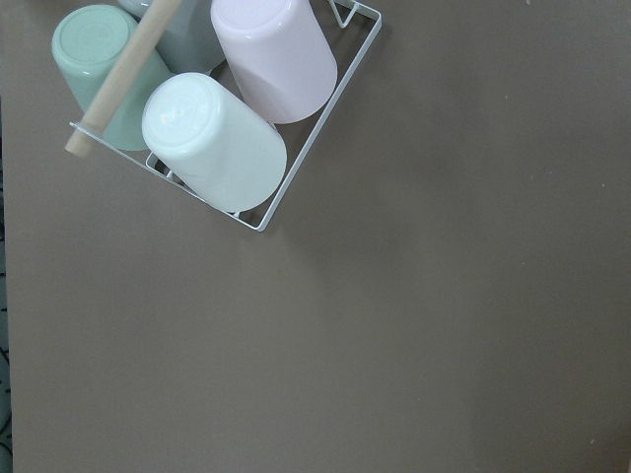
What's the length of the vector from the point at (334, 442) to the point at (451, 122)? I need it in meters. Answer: 0.290
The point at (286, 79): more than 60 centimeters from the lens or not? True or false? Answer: false
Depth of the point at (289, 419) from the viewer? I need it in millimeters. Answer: 390
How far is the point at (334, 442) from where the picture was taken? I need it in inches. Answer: 15.0
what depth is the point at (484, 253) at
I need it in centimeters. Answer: 38.1
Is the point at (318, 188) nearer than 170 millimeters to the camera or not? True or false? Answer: false
